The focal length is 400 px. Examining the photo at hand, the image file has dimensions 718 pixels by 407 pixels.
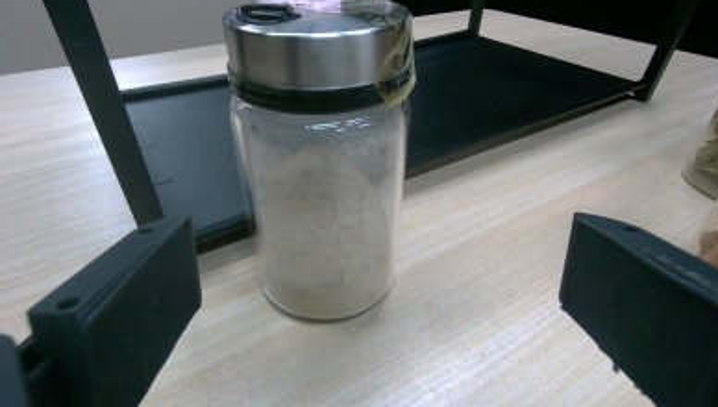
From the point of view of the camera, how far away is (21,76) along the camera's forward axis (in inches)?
15.09

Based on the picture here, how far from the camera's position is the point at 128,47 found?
1537 mm

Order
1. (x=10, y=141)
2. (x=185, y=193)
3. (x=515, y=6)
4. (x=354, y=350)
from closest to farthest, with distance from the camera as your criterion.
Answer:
1. (x=354, y=350)
2. (x=185, y=193)
3. (x=10, y=141)
4. (x=515, y=6)

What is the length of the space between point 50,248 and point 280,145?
5.76 inches

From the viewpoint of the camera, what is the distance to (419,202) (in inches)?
8.51

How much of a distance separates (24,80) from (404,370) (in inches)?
17.61

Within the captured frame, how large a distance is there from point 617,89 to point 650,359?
12.91 inches

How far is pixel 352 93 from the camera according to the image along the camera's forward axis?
10.5 centimetres

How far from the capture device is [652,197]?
225 mm

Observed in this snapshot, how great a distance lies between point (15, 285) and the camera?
16.3 centimetres

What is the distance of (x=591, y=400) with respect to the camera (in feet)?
0.423

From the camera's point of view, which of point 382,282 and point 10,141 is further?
point 10,141

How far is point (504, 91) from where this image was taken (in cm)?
33.5

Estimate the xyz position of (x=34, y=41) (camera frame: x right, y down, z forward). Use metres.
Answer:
(-1.124, -0.561, 1.344)

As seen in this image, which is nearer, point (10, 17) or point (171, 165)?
point (171, 165)

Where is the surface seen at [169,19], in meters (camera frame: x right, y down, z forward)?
(-0.757, -0.735, 1.567)

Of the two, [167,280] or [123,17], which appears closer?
[167,280]

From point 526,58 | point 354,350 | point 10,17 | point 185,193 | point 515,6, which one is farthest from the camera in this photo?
point 10,17

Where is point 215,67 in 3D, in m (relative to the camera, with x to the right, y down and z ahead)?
(-0.151, -0.143, 0.416)

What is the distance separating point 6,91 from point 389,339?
1.354 feet

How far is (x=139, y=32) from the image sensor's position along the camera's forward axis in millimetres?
1531

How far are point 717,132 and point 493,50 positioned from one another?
258 mm

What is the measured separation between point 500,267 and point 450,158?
0.090 m
